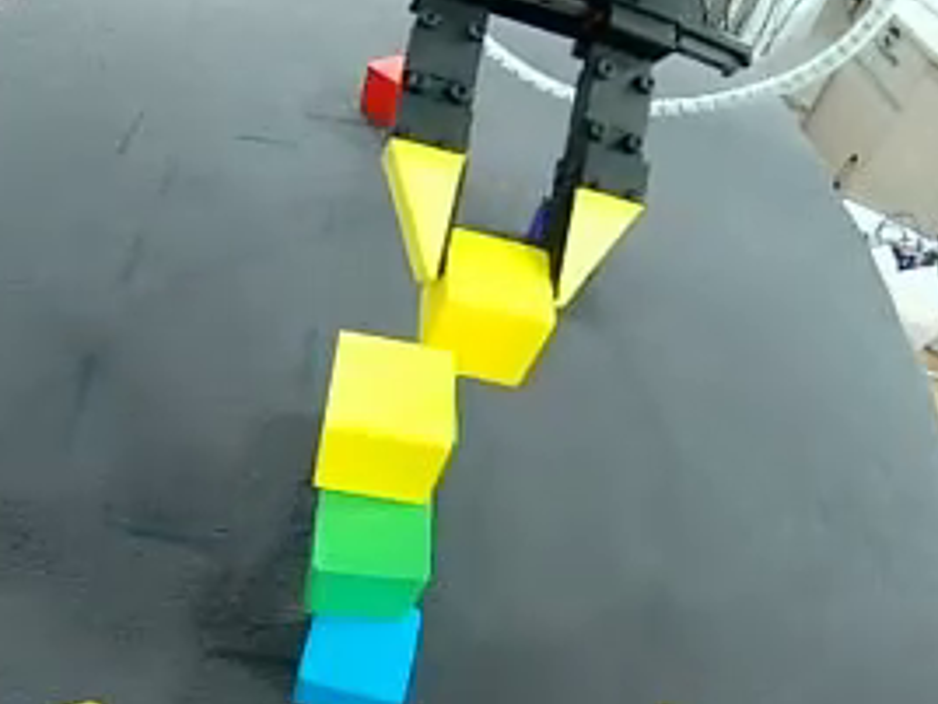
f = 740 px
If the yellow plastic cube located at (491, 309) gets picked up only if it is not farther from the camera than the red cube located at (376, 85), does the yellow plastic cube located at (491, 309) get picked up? yes
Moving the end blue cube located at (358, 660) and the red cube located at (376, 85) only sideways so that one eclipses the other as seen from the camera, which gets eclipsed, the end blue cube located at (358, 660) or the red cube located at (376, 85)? the red cube
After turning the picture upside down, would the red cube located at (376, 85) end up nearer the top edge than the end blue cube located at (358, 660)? no
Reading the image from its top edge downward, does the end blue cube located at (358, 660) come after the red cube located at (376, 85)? yes
